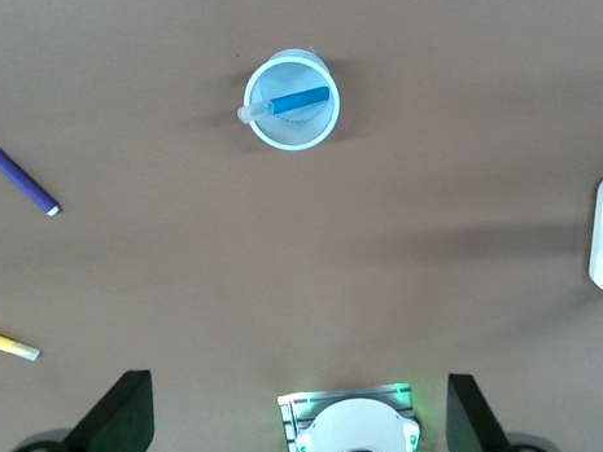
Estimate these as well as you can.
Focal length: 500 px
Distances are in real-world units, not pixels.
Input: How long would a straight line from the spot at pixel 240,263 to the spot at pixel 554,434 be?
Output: That's roughly 22.5 inches.
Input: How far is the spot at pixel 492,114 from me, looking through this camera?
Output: Looks like 22.2 inches.
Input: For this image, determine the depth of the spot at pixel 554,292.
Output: Roughly 26.2 inches.
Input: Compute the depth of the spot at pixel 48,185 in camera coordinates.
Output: The spot at pixel 48,185 sits about 24.5 inches away.
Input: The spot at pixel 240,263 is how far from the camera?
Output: About 26.0 inches.
